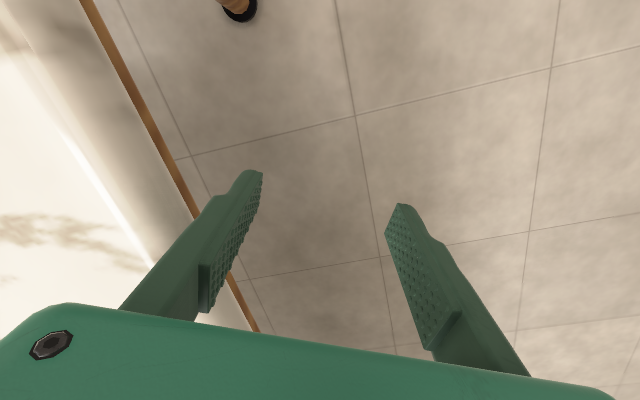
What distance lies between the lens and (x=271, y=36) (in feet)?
2.46

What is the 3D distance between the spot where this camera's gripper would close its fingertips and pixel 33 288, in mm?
179

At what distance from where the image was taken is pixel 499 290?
45.50 inches

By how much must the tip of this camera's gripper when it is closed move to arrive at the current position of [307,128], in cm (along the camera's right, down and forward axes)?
(-4.7, -24.4, 71.6)

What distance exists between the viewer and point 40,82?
10.0cm

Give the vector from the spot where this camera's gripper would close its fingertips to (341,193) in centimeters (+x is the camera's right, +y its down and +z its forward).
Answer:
(7.8, -2.5, 81.9)

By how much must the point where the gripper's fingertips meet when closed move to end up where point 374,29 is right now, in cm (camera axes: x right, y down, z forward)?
(15.4, -49.5, 58.8)

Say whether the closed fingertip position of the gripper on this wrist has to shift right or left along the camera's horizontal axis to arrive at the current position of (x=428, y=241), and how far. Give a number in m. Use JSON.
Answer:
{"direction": "right", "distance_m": 0.043}

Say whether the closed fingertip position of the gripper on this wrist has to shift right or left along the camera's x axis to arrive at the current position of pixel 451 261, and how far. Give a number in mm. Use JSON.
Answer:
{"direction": "right", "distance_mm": 48}

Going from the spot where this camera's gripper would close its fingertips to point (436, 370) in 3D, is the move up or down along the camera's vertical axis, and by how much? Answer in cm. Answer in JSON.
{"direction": "down", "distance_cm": 3.1}

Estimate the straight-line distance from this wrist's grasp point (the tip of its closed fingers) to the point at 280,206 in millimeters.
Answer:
866

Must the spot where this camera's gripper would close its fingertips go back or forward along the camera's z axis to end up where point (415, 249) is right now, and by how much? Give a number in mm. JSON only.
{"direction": "back", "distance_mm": 38}

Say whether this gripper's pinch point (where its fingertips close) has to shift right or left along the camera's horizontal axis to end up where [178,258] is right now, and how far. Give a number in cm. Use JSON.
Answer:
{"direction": "left", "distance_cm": 4.3}

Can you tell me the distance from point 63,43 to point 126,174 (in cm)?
5.5

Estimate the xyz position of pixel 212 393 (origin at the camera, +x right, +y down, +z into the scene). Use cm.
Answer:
(-1.5, 2.7, 3.5)

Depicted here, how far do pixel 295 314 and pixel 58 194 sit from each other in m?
1.28

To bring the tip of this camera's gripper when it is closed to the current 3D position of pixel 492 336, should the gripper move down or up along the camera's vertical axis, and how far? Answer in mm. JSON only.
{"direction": "down", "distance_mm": 39}

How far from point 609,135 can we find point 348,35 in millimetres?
930

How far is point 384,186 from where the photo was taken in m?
0.95

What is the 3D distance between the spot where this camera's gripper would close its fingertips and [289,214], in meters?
0.88
